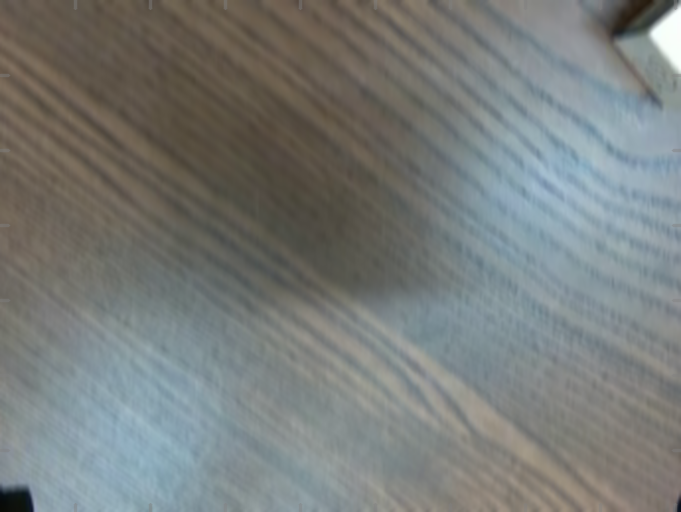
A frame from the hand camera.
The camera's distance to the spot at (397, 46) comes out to 0.218 metres.
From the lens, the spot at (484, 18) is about 0.215 metres away.
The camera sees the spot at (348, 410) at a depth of 0.251 metres.
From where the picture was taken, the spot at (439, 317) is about 0.240 metres away.
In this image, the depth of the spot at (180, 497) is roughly 0.265 metres.
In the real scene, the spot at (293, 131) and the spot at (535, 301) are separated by 0.107 metres, point to point.
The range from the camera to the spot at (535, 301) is 0.237 metres.
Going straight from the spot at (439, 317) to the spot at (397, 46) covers 0.097 metres.
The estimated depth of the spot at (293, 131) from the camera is 0.226 metres.
